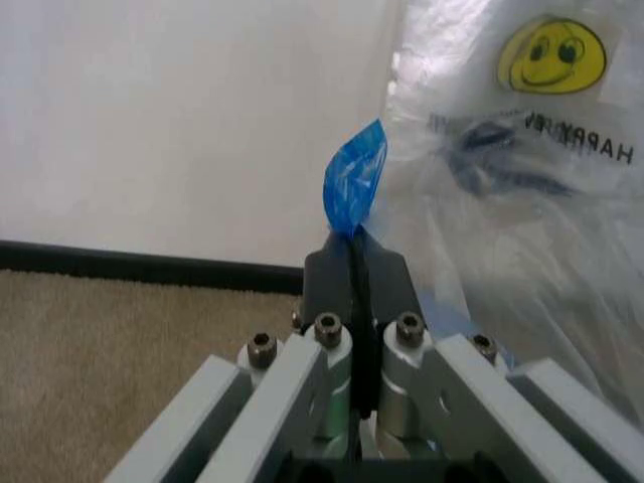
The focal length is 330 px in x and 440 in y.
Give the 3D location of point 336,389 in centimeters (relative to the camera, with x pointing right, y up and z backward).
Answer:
(0.5, -3.0, -8.9)

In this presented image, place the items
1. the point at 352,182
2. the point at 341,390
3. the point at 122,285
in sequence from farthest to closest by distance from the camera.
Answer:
the point at 122,285
the point at 352,182
the point at 341,390

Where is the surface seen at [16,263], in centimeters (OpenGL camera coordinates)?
(-50.2, -2.5, -53.2)

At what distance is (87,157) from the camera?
43.8 cm

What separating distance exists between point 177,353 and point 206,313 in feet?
0.214

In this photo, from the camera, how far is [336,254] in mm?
122

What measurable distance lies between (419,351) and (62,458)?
50.7cm

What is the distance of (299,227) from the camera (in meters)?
0.506

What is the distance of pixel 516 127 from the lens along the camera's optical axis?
1.288 ft

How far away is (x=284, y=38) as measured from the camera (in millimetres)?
364

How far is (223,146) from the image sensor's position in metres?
0.432

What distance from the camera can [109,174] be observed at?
45.2 centimetres

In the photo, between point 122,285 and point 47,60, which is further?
point 122,285

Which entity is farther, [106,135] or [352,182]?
[106,135]

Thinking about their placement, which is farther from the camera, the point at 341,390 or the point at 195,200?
the point at 195,200

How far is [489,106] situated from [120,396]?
0.550 m

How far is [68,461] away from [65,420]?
1.76 inches

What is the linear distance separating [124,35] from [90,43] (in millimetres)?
42

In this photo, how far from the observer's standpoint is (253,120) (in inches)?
16.28

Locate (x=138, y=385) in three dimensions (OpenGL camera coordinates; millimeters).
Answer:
(-261, -154, -463)

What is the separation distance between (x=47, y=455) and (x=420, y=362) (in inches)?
20.44

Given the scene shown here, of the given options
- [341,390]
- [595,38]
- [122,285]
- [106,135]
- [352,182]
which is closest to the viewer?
[341,390]

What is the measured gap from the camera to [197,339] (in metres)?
0.511
